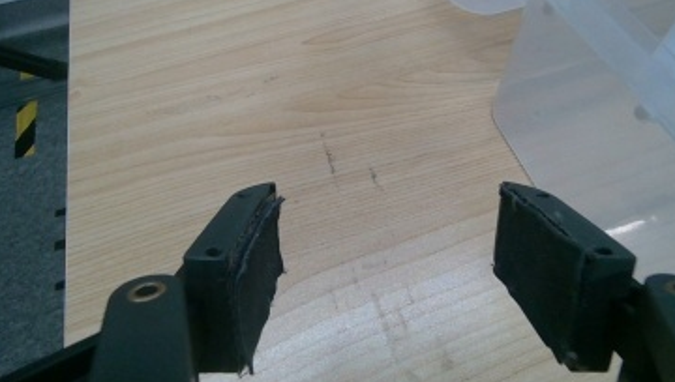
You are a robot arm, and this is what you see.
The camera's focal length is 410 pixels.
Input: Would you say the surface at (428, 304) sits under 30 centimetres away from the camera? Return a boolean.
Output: True
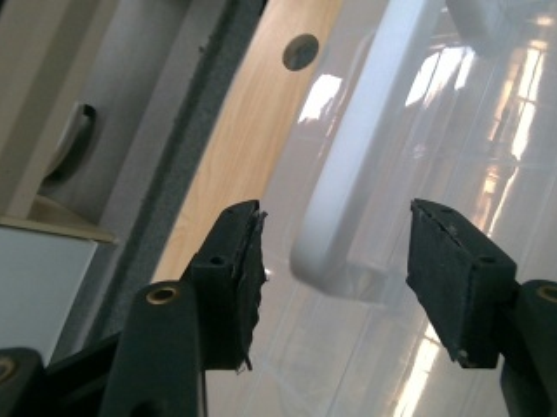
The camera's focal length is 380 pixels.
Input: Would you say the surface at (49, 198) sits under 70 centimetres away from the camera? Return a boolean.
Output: False
